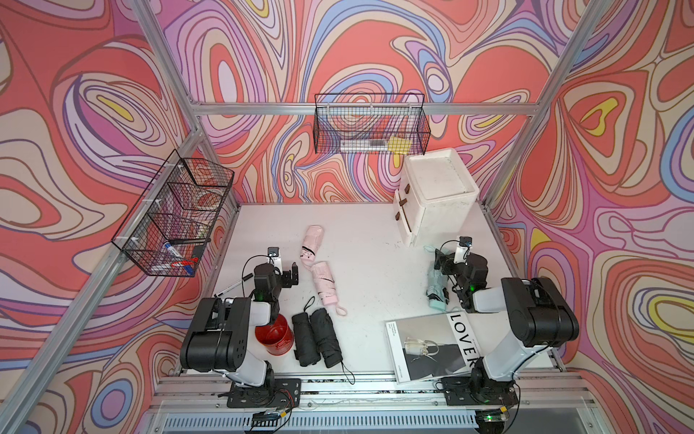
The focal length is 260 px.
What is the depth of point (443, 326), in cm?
83.4
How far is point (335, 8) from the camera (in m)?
0.728
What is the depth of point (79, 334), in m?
0.515
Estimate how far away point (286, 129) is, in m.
0.994
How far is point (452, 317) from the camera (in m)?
0.855
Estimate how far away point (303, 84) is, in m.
0.879
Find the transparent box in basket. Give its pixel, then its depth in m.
(371, 145), 0.838 m
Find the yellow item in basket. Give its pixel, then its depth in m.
(395, 143), 0.920 m
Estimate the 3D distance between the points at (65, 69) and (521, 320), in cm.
101.2
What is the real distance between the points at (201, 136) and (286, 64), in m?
0.403
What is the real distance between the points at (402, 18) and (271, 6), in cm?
36.6
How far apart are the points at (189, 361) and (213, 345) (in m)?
0.044
